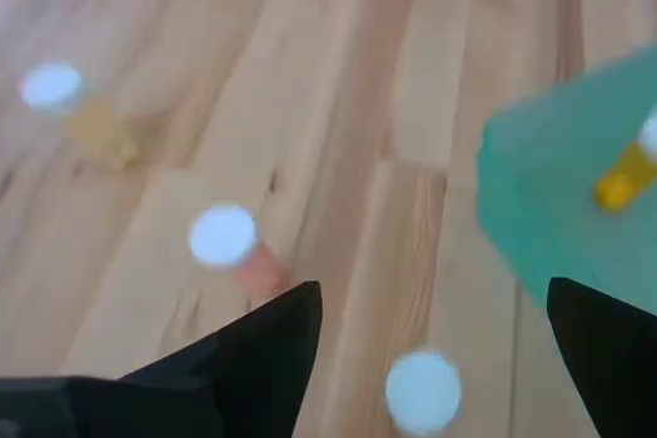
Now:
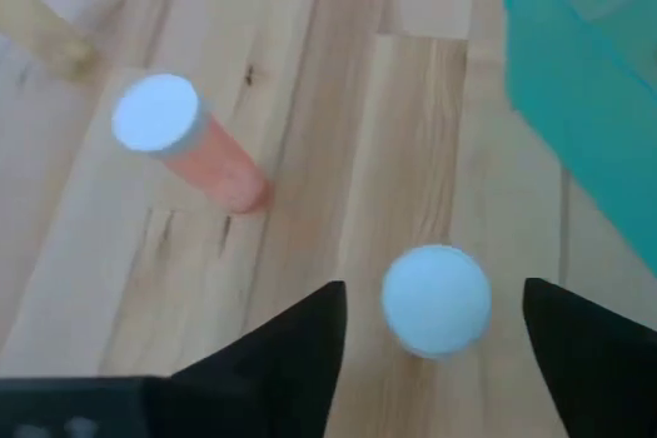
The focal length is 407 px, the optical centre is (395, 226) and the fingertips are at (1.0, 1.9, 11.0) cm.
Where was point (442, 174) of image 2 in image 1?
[424, 276]
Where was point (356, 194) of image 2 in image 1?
[355, 288]
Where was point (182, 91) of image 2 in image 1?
[243, 221]
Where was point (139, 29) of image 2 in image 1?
[182, 135]
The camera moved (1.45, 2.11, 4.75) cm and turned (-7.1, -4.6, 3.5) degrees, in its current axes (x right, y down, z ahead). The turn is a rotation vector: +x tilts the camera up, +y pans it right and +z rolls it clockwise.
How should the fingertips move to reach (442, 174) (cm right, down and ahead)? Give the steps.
Same point in image 1: (424, 276)
Lens distortion: small
With the camera's turn undone = (424, 276) rotated by (7.1, 4.6, -3.5) degrees = (458, 223)
Shift in y = 223 − 174 = 49 px
Pixels from centre = 223 − 226 = -3 px
Depth = (focal length × move down − pixels from centre × move ahead) / shift = (407 × 2.11 − (-3) × 4.75) / 49 = (858.77 − (-14.25)) / 49 = 873.02 / 49 = 17.8 cm
Right of the camera = (x − centre x) × depth / focal length = (442 − 395) × 17.8 / 407 = 2.1 cm
Down from the camera = (y − centre y) × depth / focal length = (174 − 226) × 17.8 / 407 = -2.3 cm
From the fingertips = (right, down, depth) − fingertips = (2.1, -2.3, 17.8) − (1.0, 1.9, 11.0) = (1.1, -4.2, 6.8) cm
Would the fingertips close on that exact spot? no
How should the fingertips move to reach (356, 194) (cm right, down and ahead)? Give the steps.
Same point in image 1: (355, 288)
Lens distortion: small
With the camera's turn undone = (355, 288) rotated by (7.1, 4.6, -3.5) degrees = (390, 238)
Shift in y = 238 − 194 = 44 px
Pixels from centre = 238 − 226 = 12 px
Depth = (focal length × move down − pixels from centre × move ahead) / shift = (407 × 2.11 − 12 × 4.75) / 44 = (858.77 − 57) / 44 = 801.77 / 44 = 18.2 cm
Right of the camera = (x − centre x) × depth / focal length = (356 − 395) × 18.2 / 407 = -1.7 cm
Down from the camera = (y − centre y) × depth / focal length = (194 − 226) × 18.2 / 407 = -1.4 cm
From the fingertips = (right, down, depth) − fingertips = (-1.7, -1.4, 18.2) − (1.0, 1.9, 11.0) = (-2.7, -3.3, 7.2) cm
Would the fingertips close on that exact spot? no
